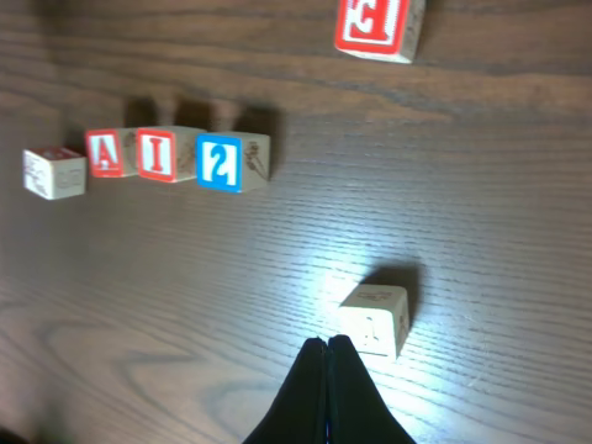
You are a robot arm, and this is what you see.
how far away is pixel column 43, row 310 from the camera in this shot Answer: Close to 40 cm.
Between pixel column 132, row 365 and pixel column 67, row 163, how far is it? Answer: My estimate is 18 cm.
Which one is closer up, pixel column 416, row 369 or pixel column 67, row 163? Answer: Pixel column 416, row 369 is nearer.
